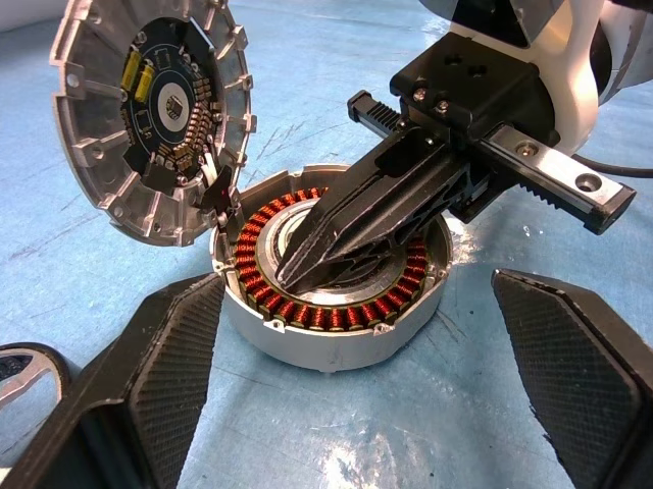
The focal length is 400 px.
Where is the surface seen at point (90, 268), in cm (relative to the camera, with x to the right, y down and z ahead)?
(-11.3, 1.1, 19.1)

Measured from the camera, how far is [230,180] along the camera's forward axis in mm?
166

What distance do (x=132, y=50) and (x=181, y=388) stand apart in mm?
96

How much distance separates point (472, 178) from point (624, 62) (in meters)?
0.068

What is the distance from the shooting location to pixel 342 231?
0.440 feet

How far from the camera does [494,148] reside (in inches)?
4.92

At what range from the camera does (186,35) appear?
5.29 inches

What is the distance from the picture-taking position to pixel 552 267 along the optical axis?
0.193 meters

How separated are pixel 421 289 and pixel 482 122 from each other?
6.2 cm

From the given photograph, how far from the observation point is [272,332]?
0.439 feet

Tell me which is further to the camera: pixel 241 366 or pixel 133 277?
pixel 133 277

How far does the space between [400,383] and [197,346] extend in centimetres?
8.9

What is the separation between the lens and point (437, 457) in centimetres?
13.0

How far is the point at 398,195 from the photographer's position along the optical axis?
0.448 feet

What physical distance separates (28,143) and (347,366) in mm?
278

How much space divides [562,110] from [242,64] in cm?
12.0

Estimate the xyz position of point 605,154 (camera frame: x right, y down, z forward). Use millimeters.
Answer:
(185, -61, 265)

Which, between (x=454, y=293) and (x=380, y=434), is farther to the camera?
(x=454, y=293)

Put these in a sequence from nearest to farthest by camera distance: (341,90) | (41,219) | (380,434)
(380,434) < (41,219) < (341,90)

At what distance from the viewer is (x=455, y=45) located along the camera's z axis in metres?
0.138

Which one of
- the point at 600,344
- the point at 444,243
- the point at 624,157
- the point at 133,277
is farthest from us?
the point at 624,157

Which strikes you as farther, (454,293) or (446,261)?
(454,293)

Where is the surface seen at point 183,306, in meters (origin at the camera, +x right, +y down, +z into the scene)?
(-0.028, 0.012, 0.079)
